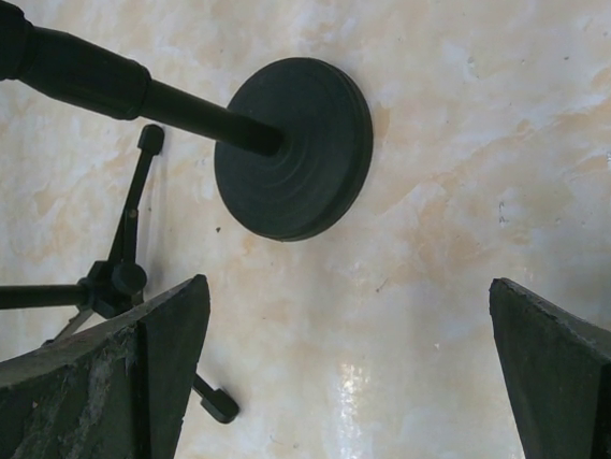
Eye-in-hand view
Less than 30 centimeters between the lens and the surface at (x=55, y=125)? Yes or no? no
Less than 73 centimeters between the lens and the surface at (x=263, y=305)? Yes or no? yes
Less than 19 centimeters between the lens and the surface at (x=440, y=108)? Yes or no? no
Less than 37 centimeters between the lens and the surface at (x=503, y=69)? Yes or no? yes
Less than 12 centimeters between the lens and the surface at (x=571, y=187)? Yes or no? no
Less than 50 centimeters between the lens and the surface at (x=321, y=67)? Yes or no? yes
